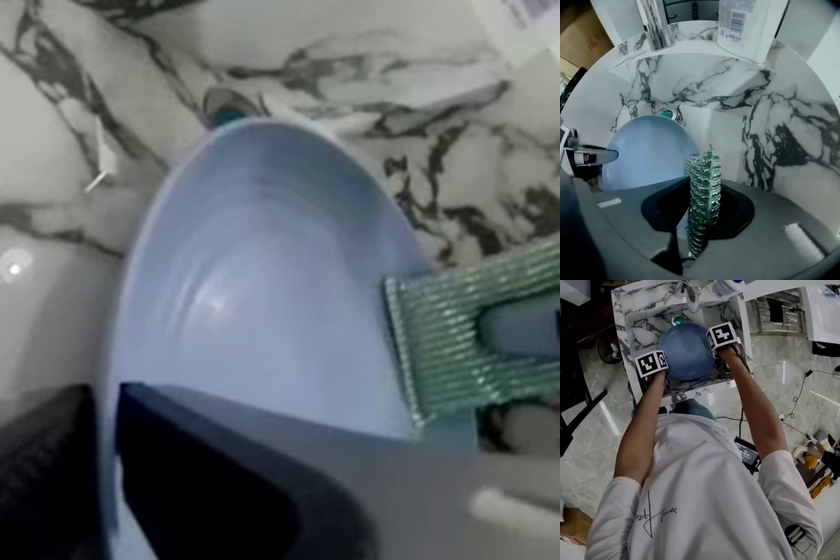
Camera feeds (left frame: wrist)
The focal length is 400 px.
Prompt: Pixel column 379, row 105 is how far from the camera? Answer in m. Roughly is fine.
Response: 0.29 m

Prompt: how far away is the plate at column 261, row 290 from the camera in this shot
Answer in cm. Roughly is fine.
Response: 18 cm

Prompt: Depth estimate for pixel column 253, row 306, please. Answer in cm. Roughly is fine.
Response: 17 cm

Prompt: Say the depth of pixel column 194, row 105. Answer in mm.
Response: 190 mm

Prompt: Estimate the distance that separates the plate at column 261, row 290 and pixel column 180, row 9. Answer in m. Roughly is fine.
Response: 0.14 m

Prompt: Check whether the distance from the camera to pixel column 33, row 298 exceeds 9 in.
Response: Nope

